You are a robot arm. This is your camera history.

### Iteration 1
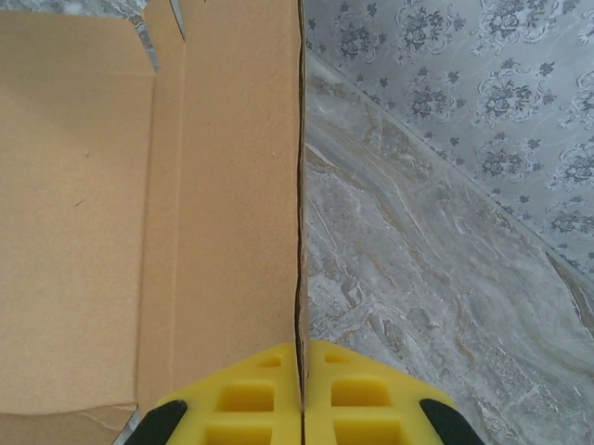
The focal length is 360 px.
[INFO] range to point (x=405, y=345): 14.3 inches
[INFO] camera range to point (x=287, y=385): 2.7 inches
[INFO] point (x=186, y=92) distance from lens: 9.9 inches
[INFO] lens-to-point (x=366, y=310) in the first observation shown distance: 14.3 inches
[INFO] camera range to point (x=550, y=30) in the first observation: 12.4 inches

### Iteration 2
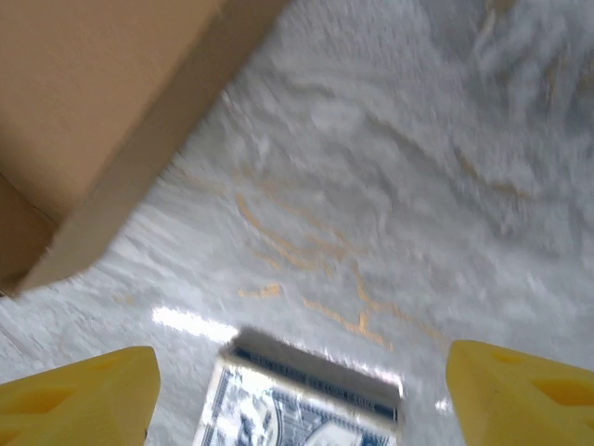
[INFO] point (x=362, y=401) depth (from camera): 6.7 inches
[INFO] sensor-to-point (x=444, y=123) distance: 6.2 inches
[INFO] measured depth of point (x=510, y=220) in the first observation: 18.1 inches
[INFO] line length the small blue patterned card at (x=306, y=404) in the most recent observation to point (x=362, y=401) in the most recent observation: 1.0 inches
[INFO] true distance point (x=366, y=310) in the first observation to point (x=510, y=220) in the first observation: 9.5 inches
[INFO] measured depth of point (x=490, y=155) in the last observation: 6.1 inches
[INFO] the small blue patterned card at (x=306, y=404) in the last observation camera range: 6.5 inches
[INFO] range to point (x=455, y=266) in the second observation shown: 6.4 inches
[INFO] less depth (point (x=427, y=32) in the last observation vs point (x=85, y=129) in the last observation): point (x=427, y=32) in the last observation
